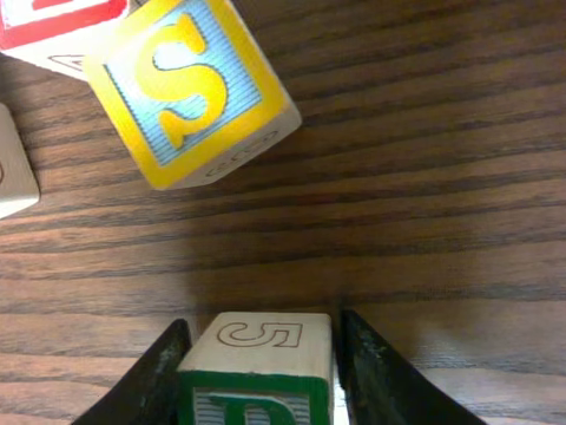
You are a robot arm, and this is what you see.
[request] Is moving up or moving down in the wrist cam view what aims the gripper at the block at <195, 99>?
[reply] up
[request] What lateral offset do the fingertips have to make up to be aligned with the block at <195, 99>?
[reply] left by 1.1 centimetres
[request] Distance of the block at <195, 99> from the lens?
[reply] ~6.8 centimetres
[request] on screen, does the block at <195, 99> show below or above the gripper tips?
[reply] above
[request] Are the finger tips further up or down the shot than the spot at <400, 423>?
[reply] up
